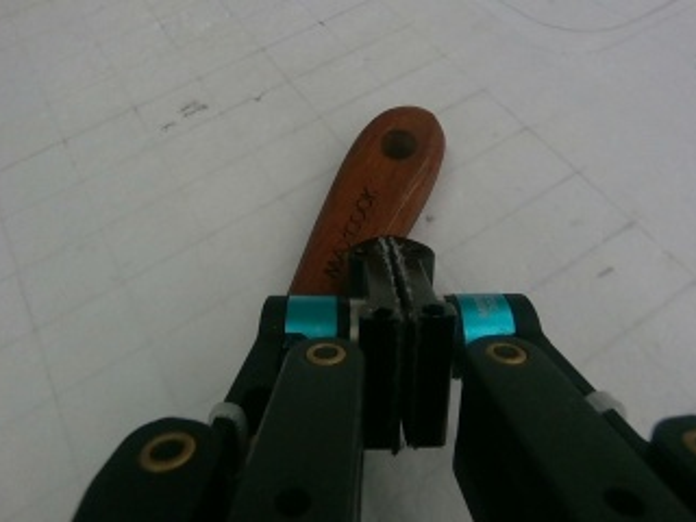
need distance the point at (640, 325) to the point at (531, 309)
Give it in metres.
That's roughly 0.051 m.
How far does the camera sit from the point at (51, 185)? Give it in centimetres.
About 13.8 cm.
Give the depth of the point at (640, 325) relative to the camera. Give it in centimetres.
About 11.0 cm.
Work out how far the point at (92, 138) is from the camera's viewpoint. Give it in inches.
About 5.8 in from the camera.
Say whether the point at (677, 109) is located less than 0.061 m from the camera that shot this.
no
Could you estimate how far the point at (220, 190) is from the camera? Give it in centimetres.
Somewhere near 13.4 cm.
